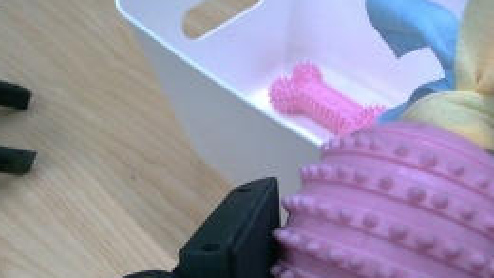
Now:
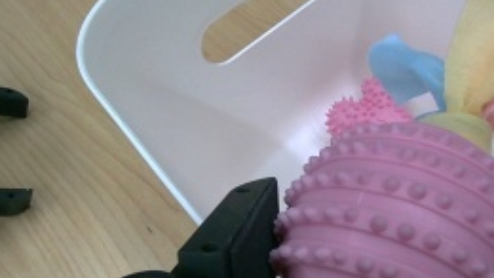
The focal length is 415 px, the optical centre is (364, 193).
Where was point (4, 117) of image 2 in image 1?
[8, 108]
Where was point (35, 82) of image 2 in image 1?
[33, 87]
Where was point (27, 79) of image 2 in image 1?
[27, 84]
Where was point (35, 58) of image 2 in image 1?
[33, 70]
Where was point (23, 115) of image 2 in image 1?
[24, 107]
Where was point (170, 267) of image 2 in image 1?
[150, 200]
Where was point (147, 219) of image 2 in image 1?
[131, 171]
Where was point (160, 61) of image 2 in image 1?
[157, 28]
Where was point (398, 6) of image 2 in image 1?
[313, 16]
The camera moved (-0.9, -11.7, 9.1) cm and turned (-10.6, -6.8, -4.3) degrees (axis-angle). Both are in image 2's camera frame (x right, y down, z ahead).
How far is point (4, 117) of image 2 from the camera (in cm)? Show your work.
In image 1: (8, 108)
Lens distortion: small
Without the rotation = (8, 108) rotated by (10.6, 6.8, 4.3) degrees = (78, 11)
Shift in y = 11 - 117 = -106 px
Pixels from centre = 11 - 193 = -182 px
Depth = (focal length × move down - pixels from centre × move ahead) / shift = (415 × (-11.7) - (-182) × 9.1) / (-106) = (-4855.5 - (-1656.2)) / (-106) = -3199.3 / (-106) = 30.2 cm
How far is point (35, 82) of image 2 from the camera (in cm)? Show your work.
In image 1: (33, 87)
Lens distortion: small
Without the rotation = (33, 87) rotated by (10.6, 6.8, 4.3) degrees = (99, -10)
Shift in y = -10 - 82 = -92 px
Pixels from centre = -10 - 193 = -203 px
Depth = (focal length × move down - pixels from centre × move ahead) / shift = (415 × (-11.7) - (-203) × 9.1) / (-92) = (-4855.5 - (-1847.3)) / (-92) = -3008.2 / (-92) = 32.7 cm
